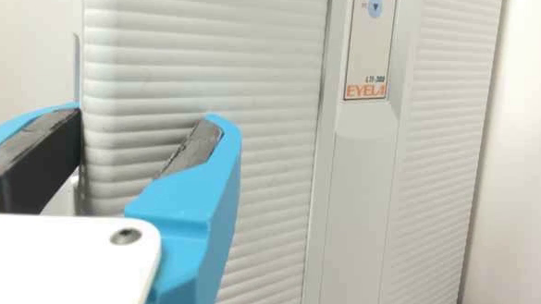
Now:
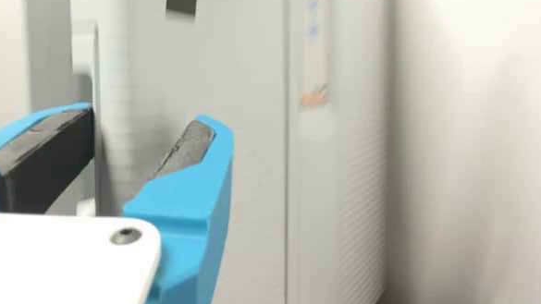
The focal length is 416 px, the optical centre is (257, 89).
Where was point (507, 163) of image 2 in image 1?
out of view
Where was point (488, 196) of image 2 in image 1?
out of view
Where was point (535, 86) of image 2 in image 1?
out of view
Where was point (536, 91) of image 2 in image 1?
out of view
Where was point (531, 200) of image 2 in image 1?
out of view
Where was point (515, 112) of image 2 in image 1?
out of view
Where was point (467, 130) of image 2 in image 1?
out of view
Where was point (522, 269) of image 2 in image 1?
out of view
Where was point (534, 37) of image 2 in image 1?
out of view
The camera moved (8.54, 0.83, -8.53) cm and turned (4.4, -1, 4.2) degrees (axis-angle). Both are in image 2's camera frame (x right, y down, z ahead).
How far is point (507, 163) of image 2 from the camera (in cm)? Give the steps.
In image 1: out of view, so can't triangulate
Depth ≈ 38.8 cm
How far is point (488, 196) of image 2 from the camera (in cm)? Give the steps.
In image 1: out of view, so can't triangulate
Depth ≈ 39.7 cm
